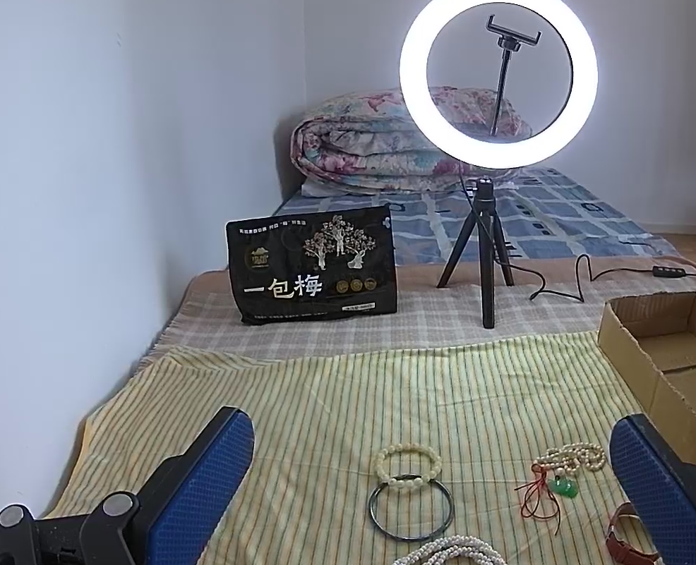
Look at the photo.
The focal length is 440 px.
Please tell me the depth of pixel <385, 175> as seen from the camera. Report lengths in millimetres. 1285 millimetres.
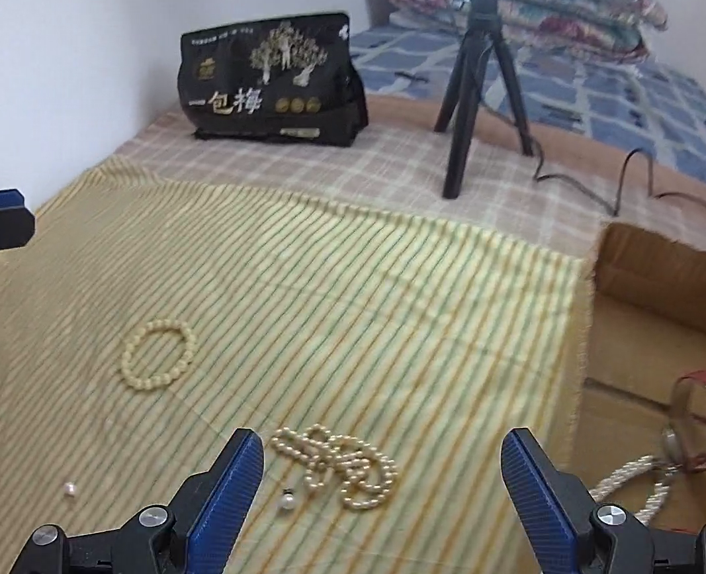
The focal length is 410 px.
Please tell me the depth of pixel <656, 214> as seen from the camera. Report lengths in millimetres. 324 millimetres.
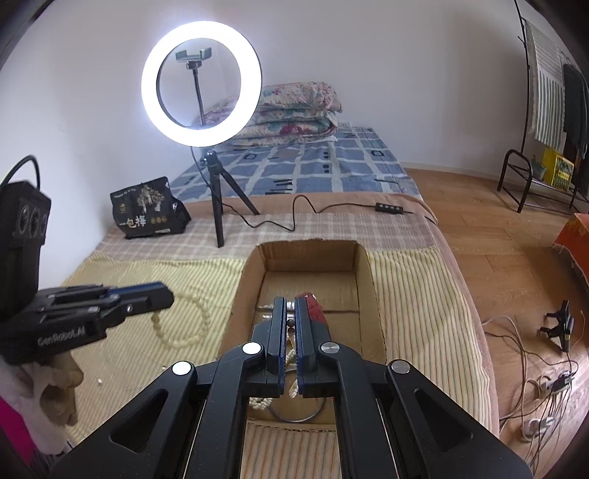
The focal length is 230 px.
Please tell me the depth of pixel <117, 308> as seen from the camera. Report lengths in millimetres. 110 millimetres.
